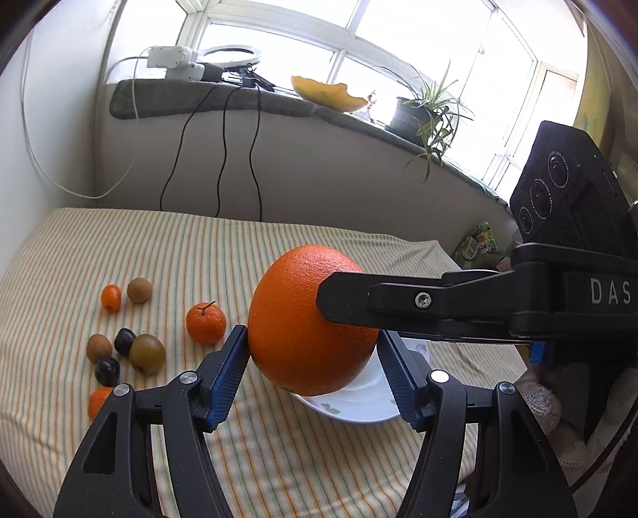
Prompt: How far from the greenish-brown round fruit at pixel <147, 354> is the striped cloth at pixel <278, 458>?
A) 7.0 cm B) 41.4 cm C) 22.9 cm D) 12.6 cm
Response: D)

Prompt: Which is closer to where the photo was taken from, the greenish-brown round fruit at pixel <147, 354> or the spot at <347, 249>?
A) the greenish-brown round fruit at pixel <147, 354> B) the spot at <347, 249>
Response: A)

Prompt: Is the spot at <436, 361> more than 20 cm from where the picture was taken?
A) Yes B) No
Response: A)

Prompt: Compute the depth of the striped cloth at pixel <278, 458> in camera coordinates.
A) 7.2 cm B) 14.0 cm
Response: B)

